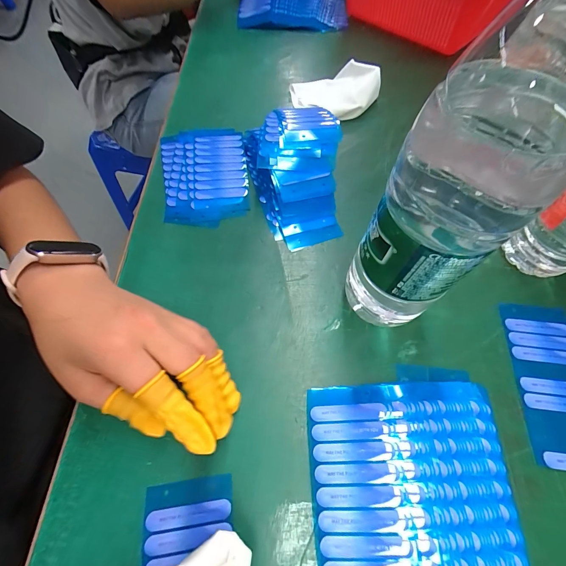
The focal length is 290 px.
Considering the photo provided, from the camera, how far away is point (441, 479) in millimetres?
183

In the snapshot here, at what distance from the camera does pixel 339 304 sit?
0.254 metres

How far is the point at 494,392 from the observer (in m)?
0.221

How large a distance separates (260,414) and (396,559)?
112 mm

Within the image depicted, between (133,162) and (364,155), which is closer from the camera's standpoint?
(364,155)

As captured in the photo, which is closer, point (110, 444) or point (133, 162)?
point (110, 444)

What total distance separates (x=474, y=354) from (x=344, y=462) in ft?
0.441

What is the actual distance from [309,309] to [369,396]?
8.2 centimetres

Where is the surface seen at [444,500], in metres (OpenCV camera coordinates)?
(0.098, 0.131, 0.177)

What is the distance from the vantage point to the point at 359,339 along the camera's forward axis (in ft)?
0.791

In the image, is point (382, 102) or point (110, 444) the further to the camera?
point (382, 102)

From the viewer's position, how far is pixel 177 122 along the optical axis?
1.772ft

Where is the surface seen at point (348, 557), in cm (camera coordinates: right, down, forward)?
(3.8, 15.9, 17.0)

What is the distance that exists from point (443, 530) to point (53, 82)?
3.371 ft

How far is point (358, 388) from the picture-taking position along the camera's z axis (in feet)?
0.719

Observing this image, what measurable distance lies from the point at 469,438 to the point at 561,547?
3.04 inches

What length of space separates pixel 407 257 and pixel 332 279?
0.113 meters

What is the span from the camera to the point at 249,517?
187mm

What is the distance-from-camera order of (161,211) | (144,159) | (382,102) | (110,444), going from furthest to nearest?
(144,159) > (382,102) > (161,211) > (110,444)

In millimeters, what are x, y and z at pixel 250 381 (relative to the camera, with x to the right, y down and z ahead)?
(-25, 75, 223)

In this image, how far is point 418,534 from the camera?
0.169 meters

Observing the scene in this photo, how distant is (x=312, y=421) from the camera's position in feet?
0.674

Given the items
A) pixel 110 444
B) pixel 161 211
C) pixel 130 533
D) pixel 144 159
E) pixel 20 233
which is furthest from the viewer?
pixel 144 159
